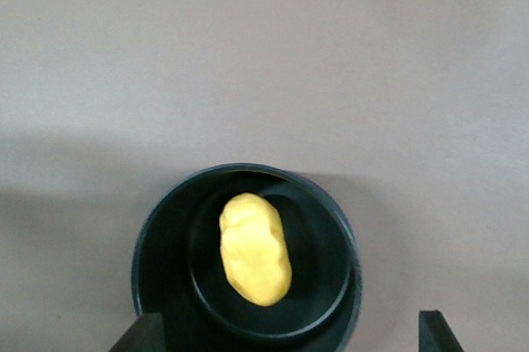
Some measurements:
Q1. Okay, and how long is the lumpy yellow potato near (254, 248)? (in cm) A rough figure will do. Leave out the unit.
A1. 9

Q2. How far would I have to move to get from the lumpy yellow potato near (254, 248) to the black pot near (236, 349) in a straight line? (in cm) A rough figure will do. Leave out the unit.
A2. 10

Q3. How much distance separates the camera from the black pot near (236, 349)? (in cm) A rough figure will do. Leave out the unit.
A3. 36

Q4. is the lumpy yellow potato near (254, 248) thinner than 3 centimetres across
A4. No

